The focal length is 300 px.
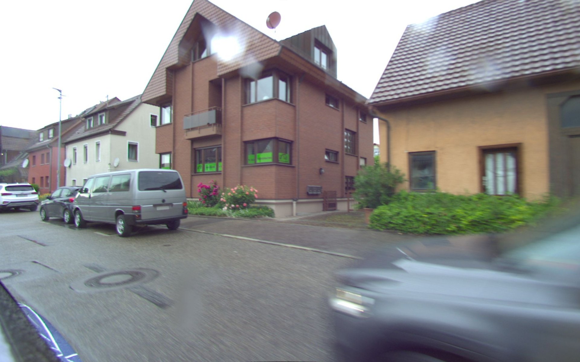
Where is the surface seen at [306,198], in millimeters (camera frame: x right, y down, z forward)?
(1011, 890, 14606)

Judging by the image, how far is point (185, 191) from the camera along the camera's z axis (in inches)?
374

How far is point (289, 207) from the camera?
13.7m

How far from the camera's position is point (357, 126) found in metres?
19.6

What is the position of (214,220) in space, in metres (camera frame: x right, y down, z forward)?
(-2.83, 1.59, 12.02)

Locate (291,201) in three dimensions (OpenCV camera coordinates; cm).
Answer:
(28, 93, 1372)

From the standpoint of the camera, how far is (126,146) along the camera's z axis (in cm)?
2317

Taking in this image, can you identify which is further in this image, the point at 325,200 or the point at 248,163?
the point at 325,200

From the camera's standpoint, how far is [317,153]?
15538 mm

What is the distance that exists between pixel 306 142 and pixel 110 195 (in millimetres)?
8744

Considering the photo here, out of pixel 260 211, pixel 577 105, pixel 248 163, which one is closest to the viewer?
pixel 577 105

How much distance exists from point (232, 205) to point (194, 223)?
1.75m

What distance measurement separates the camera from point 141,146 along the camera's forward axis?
79.5ft

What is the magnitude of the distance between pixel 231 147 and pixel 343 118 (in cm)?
722

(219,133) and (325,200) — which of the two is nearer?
(219,133)

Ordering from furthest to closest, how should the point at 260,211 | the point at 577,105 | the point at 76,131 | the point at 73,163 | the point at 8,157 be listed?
the point at 8,157, the point at 76,131, the point at 73,163, the point at 260,211, the point at 577,105

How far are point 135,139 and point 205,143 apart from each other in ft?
36.5

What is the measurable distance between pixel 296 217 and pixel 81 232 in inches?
318

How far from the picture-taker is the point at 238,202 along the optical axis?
1261cm

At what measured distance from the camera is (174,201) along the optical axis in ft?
30.0

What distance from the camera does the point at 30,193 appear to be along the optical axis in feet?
58.9

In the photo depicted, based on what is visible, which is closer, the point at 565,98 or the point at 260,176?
the point at 565,98

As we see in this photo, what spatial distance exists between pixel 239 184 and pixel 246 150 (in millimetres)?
1561
